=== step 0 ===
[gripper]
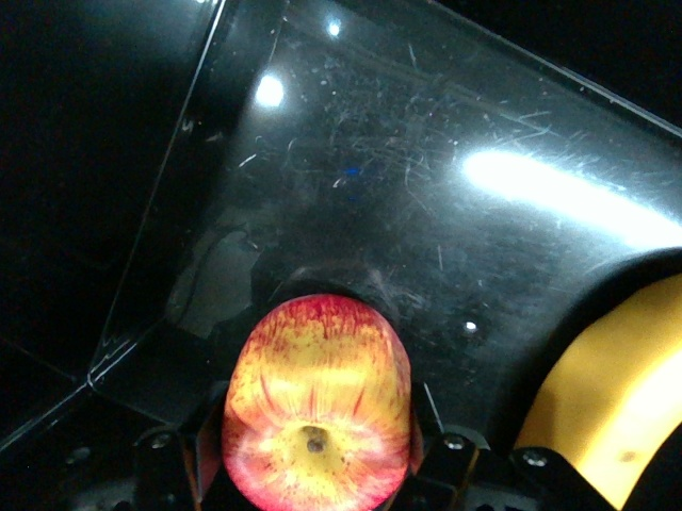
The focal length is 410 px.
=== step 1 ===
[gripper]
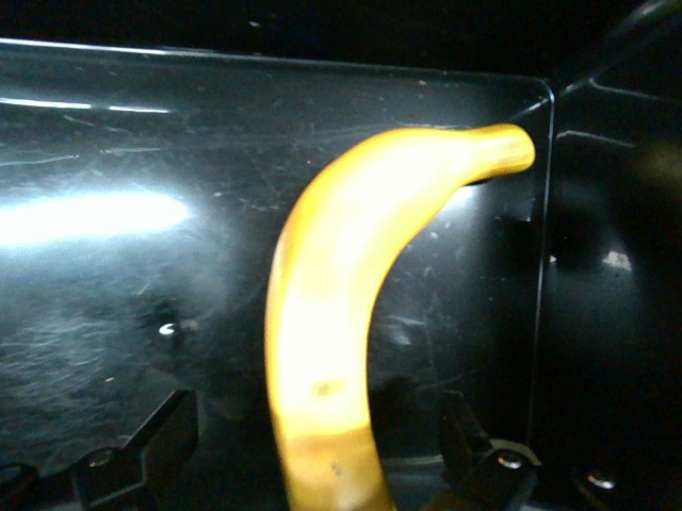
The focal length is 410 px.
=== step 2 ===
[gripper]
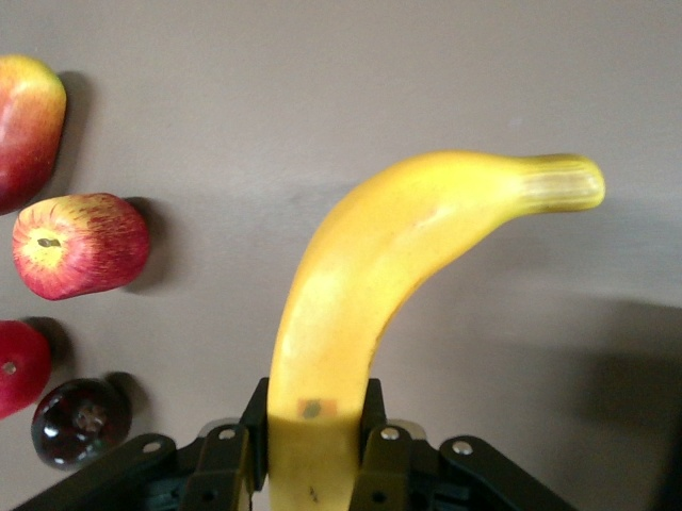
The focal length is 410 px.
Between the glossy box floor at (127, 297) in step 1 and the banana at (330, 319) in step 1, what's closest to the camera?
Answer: the banana
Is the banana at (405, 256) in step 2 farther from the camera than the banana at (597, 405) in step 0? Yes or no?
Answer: no
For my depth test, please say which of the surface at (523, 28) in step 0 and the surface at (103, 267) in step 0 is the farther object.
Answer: the surface at (103, 267) in step 0
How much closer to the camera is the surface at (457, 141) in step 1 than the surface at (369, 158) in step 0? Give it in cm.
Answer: 3.0 cm
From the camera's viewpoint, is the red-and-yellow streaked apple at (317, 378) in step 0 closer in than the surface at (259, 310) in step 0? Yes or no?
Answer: yes
